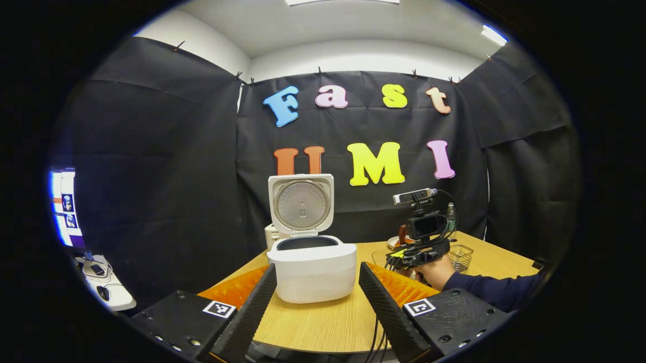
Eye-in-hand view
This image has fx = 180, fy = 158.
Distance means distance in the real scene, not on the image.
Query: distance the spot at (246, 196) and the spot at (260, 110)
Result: Roughly 68.1 cm
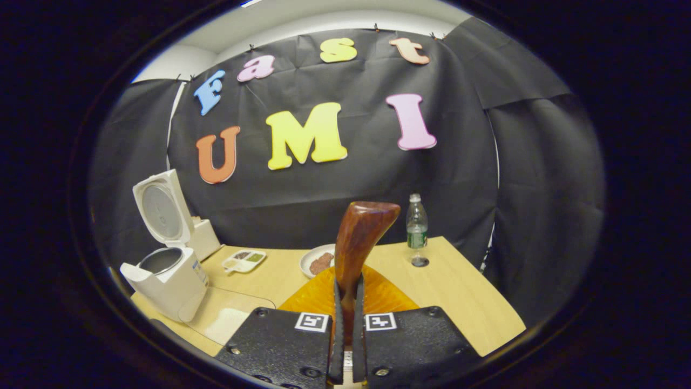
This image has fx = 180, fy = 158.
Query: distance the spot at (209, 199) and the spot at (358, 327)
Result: Roughly 100.4 cm
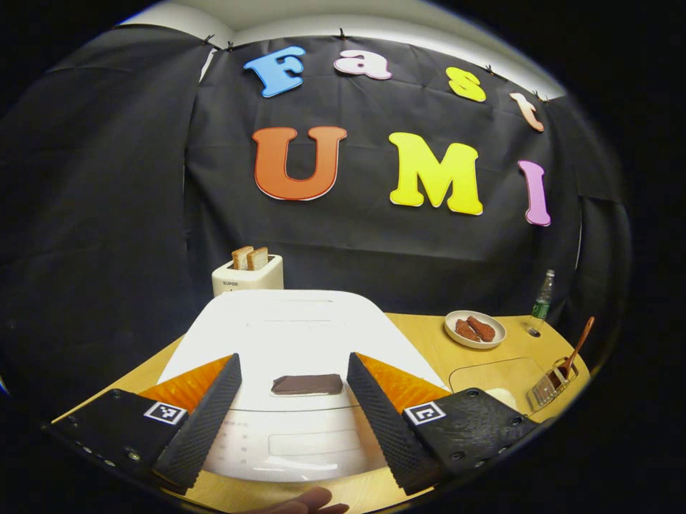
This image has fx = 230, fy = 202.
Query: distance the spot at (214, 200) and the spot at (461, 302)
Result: Roughly 95.4 cm
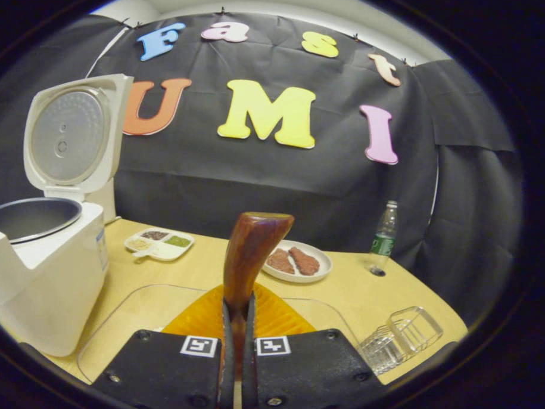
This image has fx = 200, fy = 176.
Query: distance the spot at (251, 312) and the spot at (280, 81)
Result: Roughly 83.0 cm
